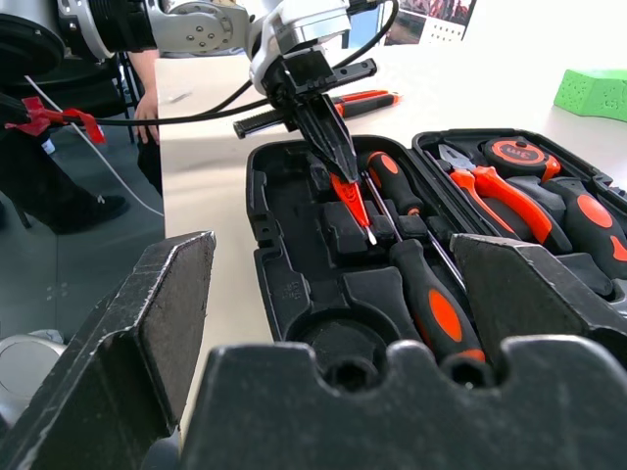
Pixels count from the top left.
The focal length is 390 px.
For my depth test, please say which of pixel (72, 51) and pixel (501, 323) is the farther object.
Pixel (72, 51).
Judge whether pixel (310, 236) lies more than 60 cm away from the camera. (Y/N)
N.
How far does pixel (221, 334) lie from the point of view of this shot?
21.8 cm.
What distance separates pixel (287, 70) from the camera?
26.5 cm.
